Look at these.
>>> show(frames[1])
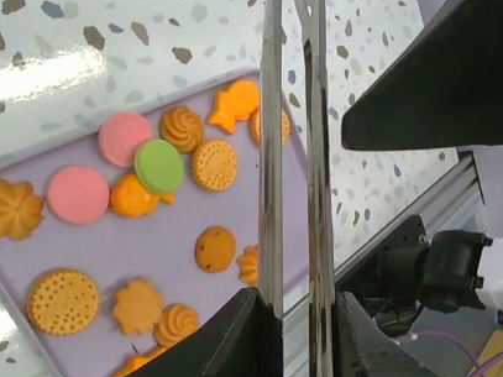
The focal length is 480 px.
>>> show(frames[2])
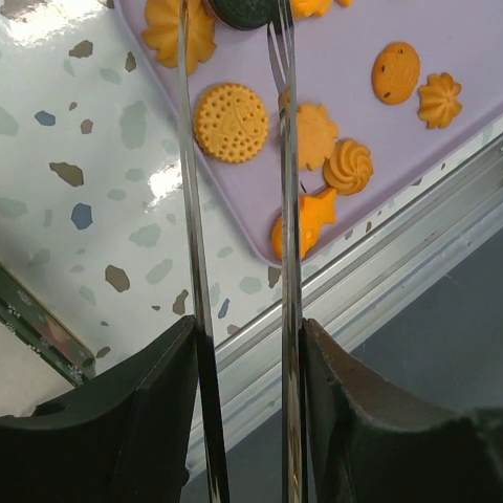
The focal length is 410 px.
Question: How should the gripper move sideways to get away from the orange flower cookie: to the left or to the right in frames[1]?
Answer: right

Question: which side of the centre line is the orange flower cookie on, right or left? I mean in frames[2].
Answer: right

